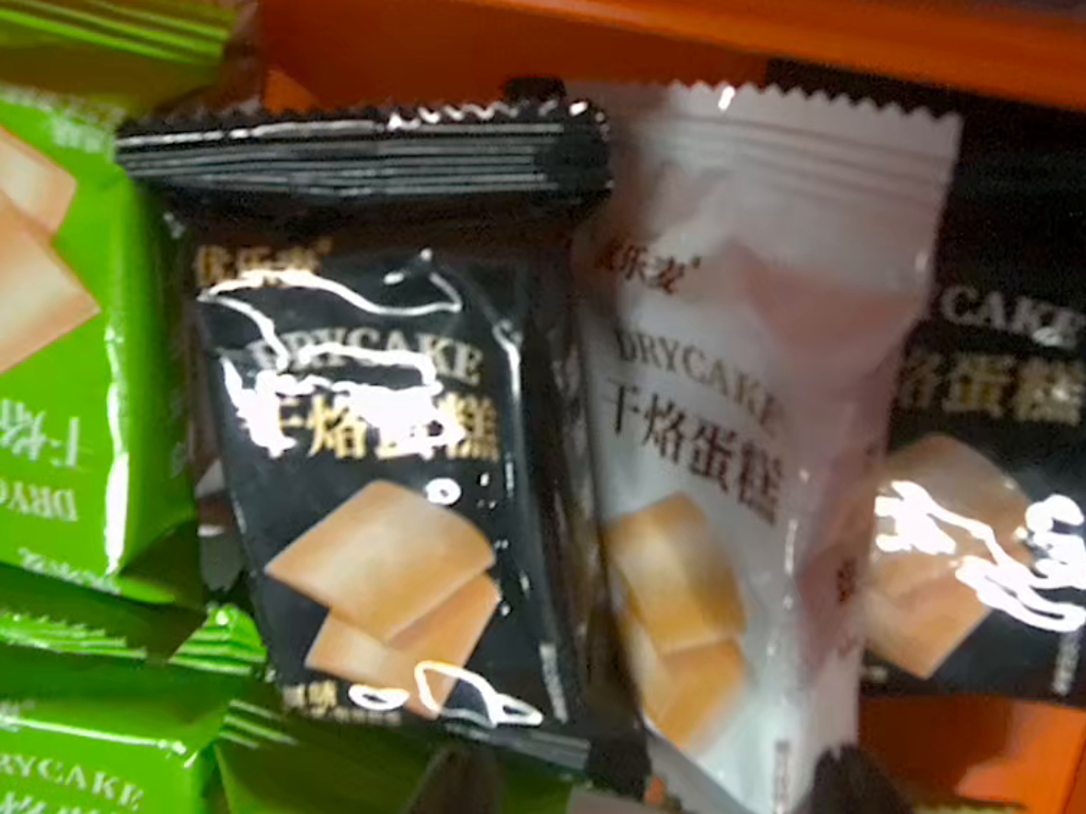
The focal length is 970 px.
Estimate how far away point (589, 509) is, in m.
0.119
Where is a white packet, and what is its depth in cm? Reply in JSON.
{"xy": [757, 252], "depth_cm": 10.3}
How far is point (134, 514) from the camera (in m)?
0.129
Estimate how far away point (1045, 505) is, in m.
0.122
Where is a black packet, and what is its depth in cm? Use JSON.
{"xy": [373, 233], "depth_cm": 10.9}
